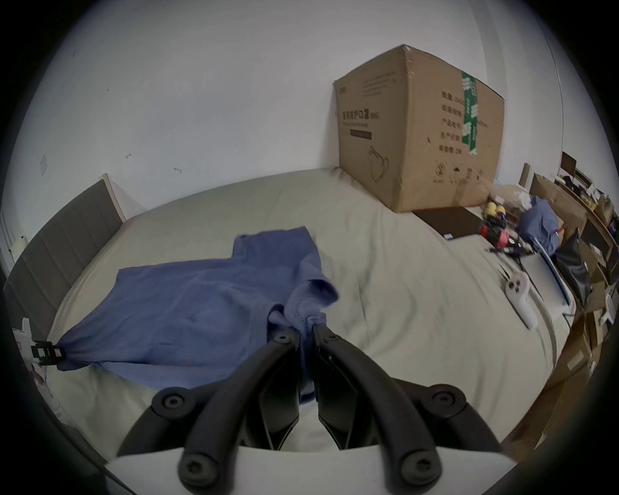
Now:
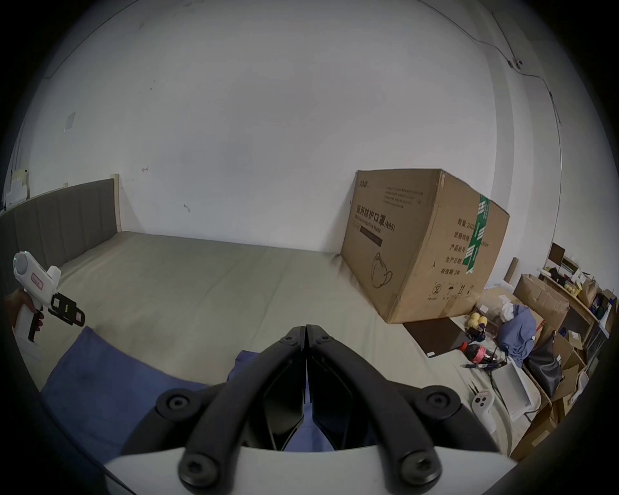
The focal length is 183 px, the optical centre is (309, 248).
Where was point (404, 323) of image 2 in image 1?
[414, 211]
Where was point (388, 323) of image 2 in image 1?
[397, 212]
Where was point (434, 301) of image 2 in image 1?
[441, 184]
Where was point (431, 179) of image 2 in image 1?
[398, 55]
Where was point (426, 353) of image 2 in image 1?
[443, 236]
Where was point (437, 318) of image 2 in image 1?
[450, 207]
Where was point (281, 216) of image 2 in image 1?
[269, 144]
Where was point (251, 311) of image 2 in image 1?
[251, 226]
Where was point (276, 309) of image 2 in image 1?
[276, 219]
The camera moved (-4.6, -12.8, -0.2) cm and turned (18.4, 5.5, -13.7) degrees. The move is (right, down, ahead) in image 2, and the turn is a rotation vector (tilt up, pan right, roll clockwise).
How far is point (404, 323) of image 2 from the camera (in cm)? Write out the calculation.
In image 1: (414, 211)
Lens distortion: too large to triangulate
Depth by eye ~ 54.4 cm
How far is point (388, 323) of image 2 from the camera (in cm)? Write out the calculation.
In image 1: (397, 212)
Lens distortion: too large to triangulate
Depth by eye ~ 54.0 cm
